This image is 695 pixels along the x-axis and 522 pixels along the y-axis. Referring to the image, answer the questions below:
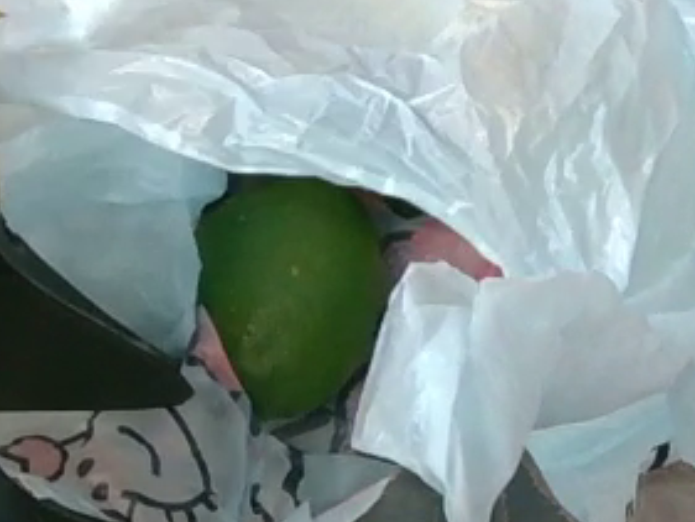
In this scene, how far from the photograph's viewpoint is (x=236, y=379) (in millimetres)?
336

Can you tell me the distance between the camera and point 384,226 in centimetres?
37.0

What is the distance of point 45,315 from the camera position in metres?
0.26

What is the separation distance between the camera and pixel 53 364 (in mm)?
264

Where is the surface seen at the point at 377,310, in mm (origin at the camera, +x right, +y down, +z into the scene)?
(11, 17, 355)

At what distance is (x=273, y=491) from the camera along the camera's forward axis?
1.119 feet

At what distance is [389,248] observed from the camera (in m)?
0.37

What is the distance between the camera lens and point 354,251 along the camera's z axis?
1.152 ft

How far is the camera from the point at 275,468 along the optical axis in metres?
0.35

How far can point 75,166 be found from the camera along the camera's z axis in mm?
310
